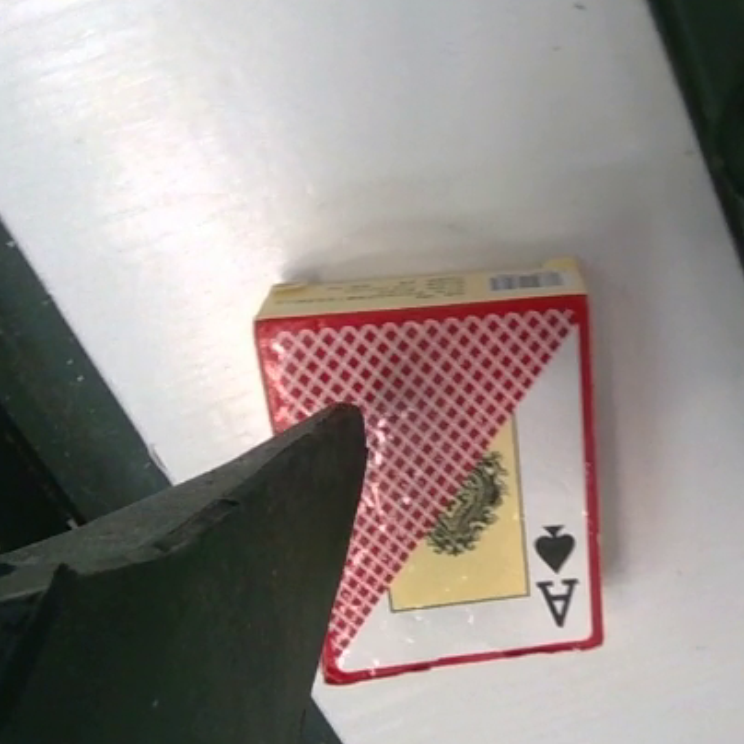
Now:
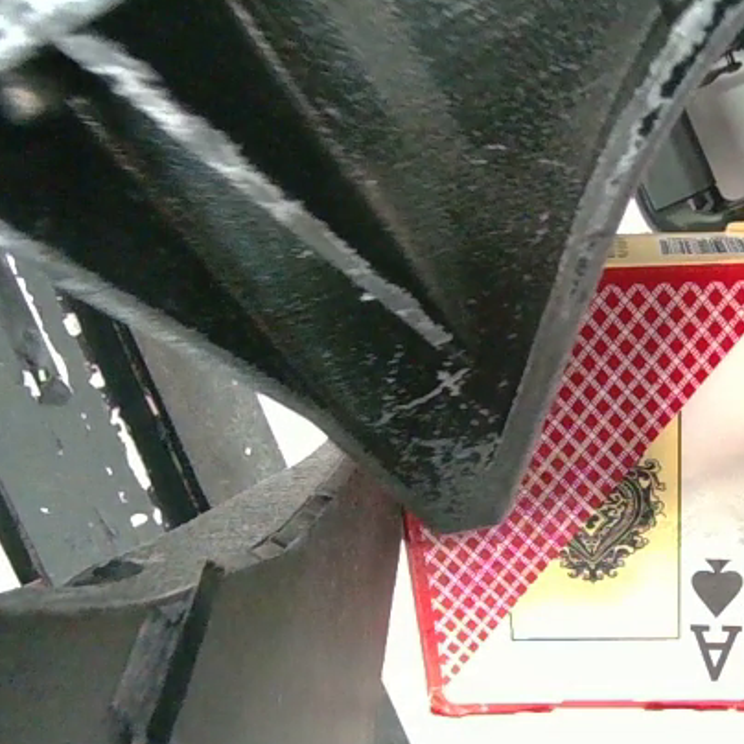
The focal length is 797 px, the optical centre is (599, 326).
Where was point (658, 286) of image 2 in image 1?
moved
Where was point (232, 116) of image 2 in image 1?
moved
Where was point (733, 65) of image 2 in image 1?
out of view
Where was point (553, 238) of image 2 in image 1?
moved
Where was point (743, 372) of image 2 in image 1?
moved
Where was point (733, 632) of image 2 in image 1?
moved
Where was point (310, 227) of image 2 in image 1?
moved
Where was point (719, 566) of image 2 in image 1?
moved
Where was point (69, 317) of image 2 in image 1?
out of view
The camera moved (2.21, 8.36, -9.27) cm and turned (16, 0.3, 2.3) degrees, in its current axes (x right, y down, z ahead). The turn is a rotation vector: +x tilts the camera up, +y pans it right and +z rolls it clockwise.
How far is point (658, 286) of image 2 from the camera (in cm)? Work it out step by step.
Match in image 1: it moved, so can't triangulate
Estimated depth ~ 12.1 cm
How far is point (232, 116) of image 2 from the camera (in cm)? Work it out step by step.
Match in image 1: it moved, so can't triangulate
Estimated depth ~ 6.5 cm
